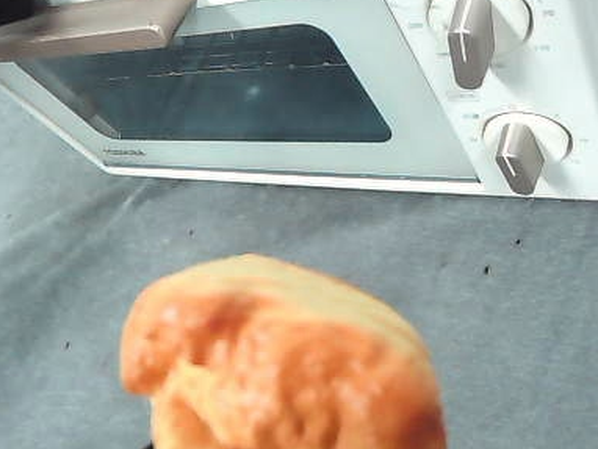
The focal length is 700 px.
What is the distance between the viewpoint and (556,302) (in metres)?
0.35

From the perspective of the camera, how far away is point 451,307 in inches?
14.89

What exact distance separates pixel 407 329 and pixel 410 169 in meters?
0.29

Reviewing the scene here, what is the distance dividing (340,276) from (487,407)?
0.12 meters

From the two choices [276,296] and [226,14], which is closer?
[276,296]

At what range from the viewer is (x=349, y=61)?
315 mm

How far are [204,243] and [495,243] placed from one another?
201mm

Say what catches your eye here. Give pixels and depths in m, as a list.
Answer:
- golden-brown bread (284,420): 0.082 m

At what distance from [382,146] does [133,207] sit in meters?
0.24

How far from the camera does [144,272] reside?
1.651 ft

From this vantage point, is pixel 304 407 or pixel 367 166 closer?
pixel 304 407

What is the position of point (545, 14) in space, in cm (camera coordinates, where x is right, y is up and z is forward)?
(8.3, 7.1, 24.9)

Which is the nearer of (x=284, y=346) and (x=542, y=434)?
(x=284, y=346)

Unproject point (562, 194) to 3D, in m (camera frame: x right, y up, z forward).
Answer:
(0.126, 0.014, 0.347)

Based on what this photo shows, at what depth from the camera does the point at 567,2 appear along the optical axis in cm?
24.3

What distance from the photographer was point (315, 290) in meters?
0.10

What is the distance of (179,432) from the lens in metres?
0.09

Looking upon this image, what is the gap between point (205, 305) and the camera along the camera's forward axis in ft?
0.30
